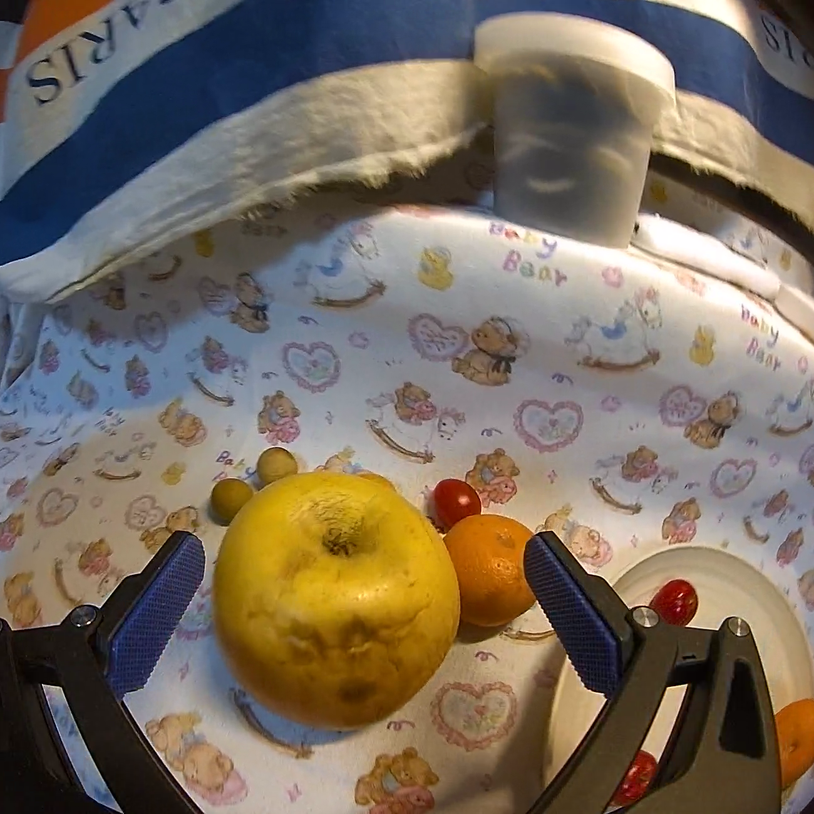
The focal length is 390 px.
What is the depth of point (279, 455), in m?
0.208
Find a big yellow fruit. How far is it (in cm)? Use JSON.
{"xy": [335, 602], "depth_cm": 8.8}
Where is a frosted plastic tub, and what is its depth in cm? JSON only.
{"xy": [572, 126], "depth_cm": 10.9}
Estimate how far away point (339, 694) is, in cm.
8.4
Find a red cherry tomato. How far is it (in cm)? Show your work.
Position in the image: (456, 501)
Opposite edges: (433, 512), (474, 489)
Span in pixels = sqrt((474 - 433)^2 + (512 - 489)^2) = 47 px
Actual span ≈ 2.4 cm
Depth = focal length * actual span / span in pixels = 390 * 2.4 / 47 = 19.9 cm
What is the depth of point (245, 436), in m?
0.240
